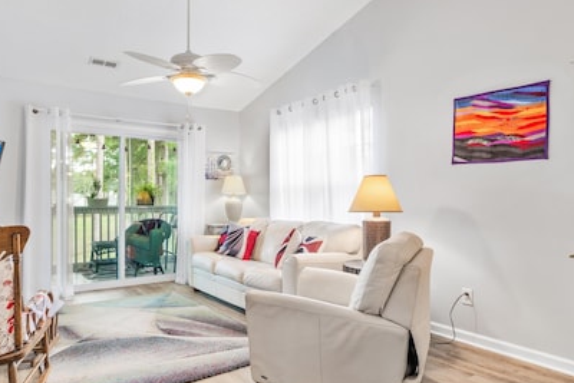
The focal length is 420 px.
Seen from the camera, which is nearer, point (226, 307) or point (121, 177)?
point (226, 307)

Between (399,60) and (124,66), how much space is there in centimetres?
286

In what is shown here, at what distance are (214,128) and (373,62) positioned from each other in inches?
101

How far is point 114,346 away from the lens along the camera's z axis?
3.04 metres

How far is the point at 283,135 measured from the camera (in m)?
5.09

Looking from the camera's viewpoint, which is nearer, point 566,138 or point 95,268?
point 566,138

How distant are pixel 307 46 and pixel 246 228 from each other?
216 centimetres

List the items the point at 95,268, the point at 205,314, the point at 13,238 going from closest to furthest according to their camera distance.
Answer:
the point at 13,238, the point at 205,314, the point at 95,268

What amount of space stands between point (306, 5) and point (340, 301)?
111 inches

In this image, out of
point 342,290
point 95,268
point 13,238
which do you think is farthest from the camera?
point 95,268

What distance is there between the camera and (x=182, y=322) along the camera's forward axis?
12.1 ft

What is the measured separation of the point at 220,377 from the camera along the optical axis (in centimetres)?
262

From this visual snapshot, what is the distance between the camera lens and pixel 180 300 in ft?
14.5

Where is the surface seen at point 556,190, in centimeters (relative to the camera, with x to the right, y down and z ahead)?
(177, -1, 292)

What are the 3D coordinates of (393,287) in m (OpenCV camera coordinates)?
(0.54, 0.49, 2.17)

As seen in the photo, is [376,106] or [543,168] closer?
[543,168]

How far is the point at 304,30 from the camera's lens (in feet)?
14.5

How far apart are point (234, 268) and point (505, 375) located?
2360 mm

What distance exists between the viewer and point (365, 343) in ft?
7.00

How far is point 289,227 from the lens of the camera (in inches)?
173

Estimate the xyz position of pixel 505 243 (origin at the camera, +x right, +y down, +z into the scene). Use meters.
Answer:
(1.57, 0.38, 3.15)

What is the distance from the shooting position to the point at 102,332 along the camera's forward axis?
11.0 ft

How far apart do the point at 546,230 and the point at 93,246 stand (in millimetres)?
4568
